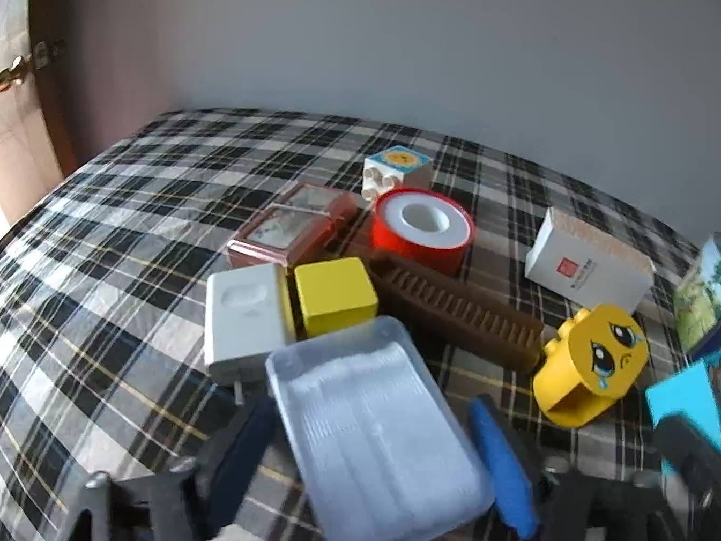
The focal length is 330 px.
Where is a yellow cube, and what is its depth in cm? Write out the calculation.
Pixel: (336, 290)
Edge pixels: (299, 302), (372, 287)
Apparent span = √((372 - 299)² + (302 - 287)²) = 75 px
Actual span ≈ 3.0 cm
Distance = focal length · actual span / apparent span = 330 · 3.0 / 75 = 13.2 cm
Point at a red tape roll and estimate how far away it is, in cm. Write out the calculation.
Pixel: (425, 227)
Edge pixels: (374, 208), (470, 244)
Apparent span = √((470 - 374)² + (244 - 208)²) = 103 px
Actual span ≈ 5.3 cm
Distance = focal length · actual span / apparent span = 330 · 5.3 / 103 = 17.0 cm
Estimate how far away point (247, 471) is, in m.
0.082
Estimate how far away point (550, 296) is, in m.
0.175
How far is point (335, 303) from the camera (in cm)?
12.6
